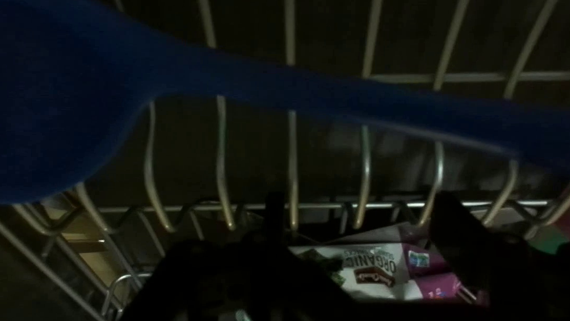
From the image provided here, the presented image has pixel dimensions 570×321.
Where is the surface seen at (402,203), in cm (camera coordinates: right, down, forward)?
(6.7, 2.4, 21.7)

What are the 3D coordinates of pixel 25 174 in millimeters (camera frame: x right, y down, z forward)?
(-93, 5, 139)

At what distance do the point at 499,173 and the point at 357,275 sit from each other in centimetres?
10.1

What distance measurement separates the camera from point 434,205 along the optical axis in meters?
0.167

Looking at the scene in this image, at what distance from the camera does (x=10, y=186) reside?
0.449ft

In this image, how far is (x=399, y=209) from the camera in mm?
219

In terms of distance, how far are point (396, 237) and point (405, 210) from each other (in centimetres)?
1.6

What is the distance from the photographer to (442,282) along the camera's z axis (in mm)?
199

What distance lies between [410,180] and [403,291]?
0.203 feet

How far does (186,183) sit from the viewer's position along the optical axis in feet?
0.721

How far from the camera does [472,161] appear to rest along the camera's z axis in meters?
0.213

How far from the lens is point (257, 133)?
0.199 metres

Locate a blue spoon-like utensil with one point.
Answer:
[38, 96]

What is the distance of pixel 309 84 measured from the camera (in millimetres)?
124

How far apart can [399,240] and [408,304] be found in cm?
12.5
